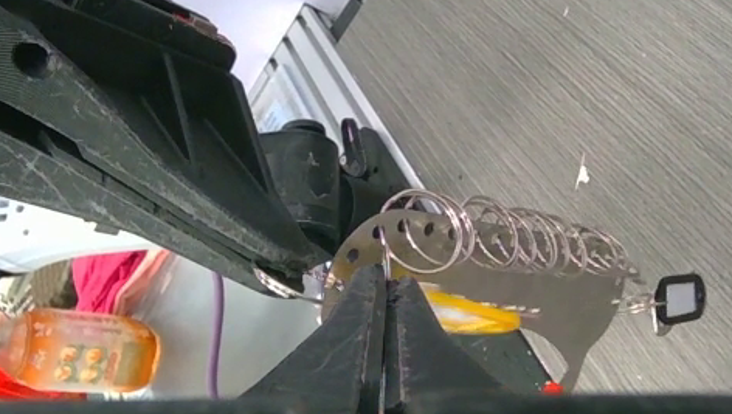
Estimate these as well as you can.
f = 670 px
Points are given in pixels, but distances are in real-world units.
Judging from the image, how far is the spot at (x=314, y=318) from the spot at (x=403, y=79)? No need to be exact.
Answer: approx. 23 centimetres
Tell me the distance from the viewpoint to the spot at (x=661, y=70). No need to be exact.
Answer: approx. 39 centimetres
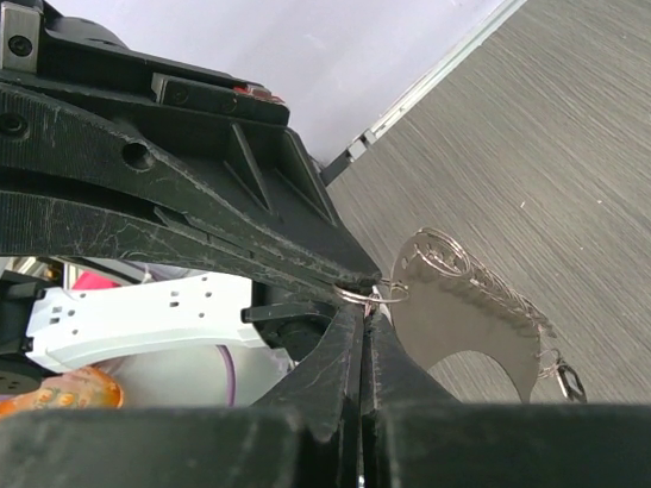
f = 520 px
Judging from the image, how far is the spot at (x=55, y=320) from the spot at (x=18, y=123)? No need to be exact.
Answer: approx. 35 centimetres
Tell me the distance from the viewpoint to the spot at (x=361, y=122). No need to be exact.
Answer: approx. 74 centimetres
